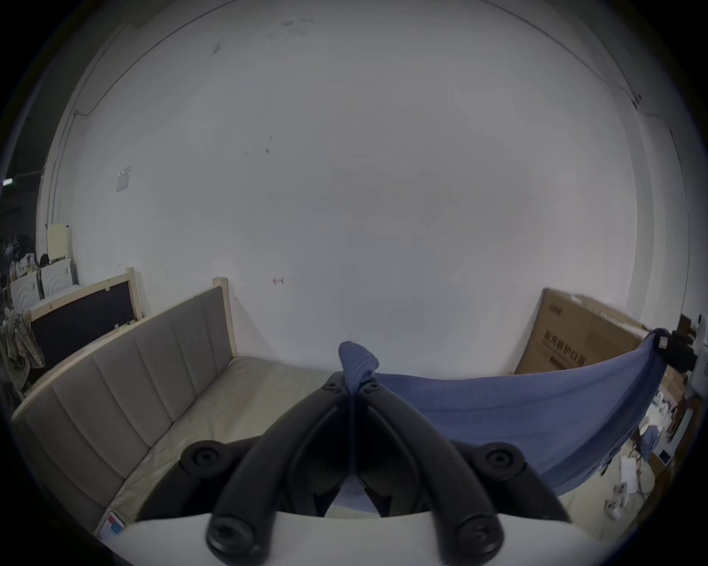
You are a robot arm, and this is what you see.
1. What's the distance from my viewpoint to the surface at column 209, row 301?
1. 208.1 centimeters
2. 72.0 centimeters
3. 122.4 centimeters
2. 72.0 centimeters
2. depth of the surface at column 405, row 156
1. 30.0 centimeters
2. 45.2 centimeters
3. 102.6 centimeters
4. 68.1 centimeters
4. 68.1 centimeters
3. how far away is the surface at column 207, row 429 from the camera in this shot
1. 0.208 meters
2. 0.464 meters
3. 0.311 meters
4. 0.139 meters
2. 0.464 meters
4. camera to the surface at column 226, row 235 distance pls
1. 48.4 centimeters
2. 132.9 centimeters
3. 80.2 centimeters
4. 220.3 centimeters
3. 80.2 centimeters
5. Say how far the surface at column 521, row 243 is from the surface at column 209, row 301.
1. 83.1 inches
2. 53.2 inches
2. 53.2 inches
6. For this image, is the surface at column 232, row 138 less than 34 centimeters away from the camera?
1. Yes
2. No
2. No
